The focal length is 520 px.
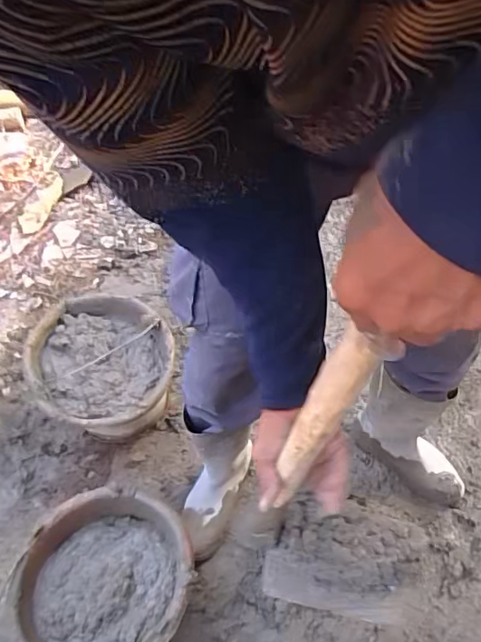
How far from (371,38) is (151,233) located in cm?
126.9

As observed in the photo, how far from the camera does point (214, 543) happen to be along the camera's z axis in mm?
970

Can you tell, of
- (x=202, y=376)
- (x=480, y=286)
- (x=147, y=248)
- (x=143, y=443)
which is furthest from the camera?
(x=147, y=248)

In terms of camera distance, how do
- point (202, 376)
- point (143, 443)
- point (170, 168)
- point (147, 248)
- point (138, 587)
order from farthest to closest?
point (147, 248)
point (143, 443)
point (138, 587)
point (202, 376)
point (170, 168)

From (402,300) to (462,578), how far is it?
2.861ft

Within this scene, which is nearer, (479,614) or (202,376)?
(202,376)

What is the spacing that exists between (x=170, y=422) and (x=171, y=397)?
2.21 inches

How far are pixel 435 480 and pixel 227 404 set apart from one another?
51.4 cm

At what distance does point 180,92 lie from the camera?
0.980ft

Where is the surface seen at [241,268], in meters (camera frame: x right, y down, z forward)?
(0.004, -0.040, 0.444)

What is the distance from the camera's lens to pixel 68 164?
1.616 metres

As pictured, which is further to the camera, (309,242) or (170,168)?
(309,242)

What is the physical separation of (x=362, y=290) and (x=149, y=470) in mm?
937

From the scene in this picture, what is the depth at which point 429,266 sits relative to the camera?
235 mm

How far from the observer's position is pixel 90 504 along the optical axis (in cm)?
92.6

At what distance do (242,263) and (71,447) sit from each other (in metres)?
0.868

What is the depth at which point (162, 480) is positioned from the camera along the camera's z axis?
3.560ft

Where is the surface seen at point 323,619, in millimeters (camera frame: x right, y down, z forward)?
(152, 543, 866)

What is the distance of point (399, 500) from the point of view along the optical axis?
39.76 inches

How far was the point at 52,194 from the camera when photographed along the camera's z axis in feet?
5.127

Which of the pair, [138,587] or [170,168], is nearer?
[170,168]

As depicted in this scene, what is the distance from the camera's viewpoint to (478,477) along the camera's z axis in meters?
1.031

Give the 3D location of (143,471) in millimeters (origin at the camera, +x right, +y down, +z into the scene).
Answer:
(-200, 325, 1091)
